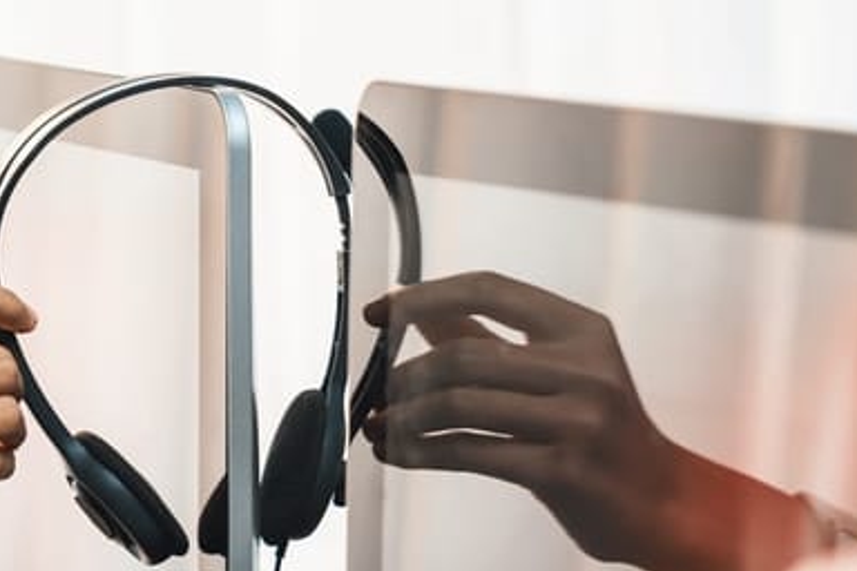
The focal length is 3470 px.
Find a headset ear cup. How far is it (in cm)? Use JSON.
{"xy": [282, 480], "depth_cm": 131.6}
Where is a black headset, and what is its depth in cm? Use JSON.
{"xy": [300, 424], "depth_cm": 133.3}
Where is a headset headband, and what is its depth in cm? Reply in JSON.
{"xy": [112, 97], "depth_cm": 126.4}
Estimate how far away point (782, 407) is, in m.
0.946
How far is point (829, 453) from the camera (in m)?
0.927
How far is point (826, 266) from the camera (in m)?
0.921
